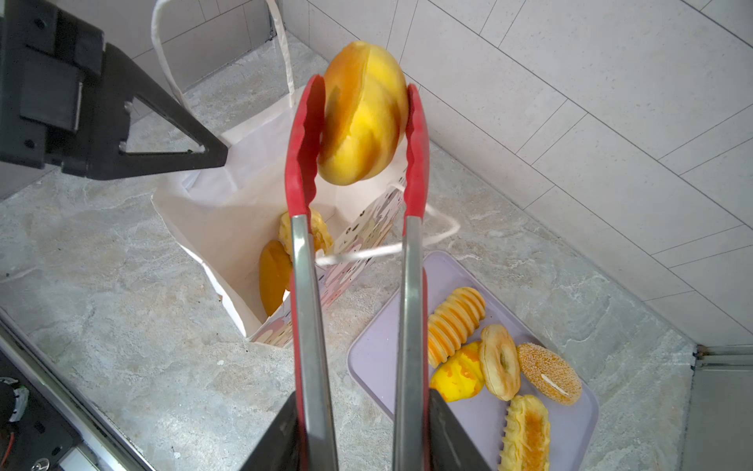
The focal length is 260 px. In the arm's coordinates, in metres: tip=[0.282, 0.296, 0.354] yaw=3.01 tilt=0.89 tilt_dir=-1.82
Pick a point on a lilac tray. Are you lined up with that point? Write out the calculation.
Lilac tray: at (379, 358)
Going straight down, the gripper lands at: (326, 387)
Error right in the picture ≈ 0.083 m
Error up in the picture ≈ 0.038 m
Picture right, in the arm's axes = (cos(yaw), sin(yaw)) = (cos(3.01), sin(3.01)) = (-0.991, 0.131)
Picture up, in the arm's axes = (-sin(yaw), cos(yaw)) = (-0.131, -0.991)
Move = error right × picture right + error up × picture up = 0.083 × (-0.991, 0.131) + 0.038 × (-0.131, -0.991) = (-0.087, -0.027) m
Goal = tip + move = (0.282, 0.296) + (-0.087, -0.027) = (0.195, 0.269) m
Distance to move = √((-0.087)² + (-0.027)²) = 0.091 m
Lined up (within 0.02 m)? 0.091 ≥ 0.02, so no
